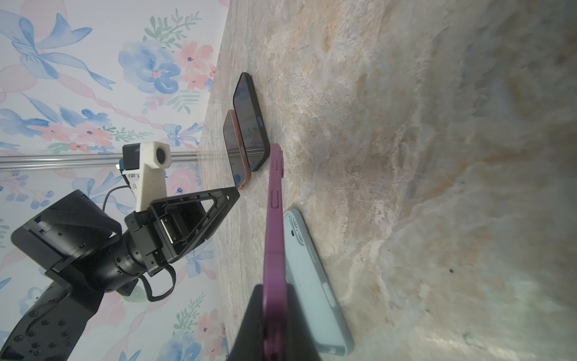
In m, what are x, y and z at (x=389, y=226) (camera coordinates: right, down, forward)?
(0.089, 0.033, 0.156)

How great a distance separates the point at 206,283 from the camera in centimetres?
74.9

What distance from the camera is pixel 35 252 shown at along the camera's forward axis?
0.710ft

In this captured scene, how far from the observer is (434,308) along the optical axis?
0.437 feet

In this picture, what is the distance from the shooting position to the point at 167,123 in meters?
0.700

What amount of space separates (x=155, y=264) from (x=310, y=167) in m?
0.193

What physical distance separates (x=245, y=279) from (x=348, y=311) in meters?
0.308

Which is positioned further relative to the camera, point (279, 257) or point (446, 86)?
point (446, 86)

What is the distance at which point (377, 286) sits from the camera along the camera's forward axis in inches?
6.67

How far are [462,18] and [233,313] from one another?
66.5 centimetres

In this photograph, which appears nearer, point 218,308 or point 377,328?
point 377,328

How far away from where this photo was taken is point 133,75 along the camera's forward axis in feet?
1.694

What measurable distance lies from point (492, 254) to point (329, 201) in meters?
0.120

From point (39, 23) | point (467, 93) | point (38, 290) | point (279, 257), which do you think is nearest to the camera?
point (279, 257)

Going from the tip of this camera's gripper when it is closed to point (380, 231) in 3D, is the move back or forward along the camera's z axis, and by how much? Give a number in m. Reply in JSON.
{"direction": "forward", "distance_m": 0.068}

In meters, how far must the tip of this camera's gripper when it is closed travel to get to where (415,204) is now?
0.114

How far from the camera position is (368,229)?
0.172 meters

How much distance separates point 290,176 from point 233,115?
0.700 ft

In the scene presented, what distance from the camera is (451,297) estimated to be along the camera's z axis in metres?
0.125

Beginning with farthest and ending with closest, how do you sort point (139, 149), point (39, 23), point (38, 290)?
point (38, 290) → point (39, 23) → point (139, 149)

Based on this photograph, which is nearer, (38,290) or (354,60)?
(354,60)

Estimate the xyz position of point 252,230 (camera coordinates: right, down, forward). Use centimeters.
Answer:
(-4.1, 9.2, 40.0)

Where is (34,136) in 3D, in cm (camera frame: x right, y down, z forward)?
(-70.5, -12.4, 59.5)

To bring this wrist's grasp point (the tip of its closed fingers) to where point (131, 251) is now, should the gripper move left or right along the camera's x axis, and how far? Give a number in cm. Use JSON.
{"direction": "left", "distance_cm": 16.4}

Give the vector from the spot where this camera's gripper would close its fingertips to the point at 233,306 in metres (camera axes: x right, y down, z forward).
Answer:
(-0.112, 0.281, 0.477)

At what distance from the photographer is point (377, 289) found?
17.0 centimetres

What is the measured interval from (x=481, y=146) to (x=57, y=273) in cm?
38.8
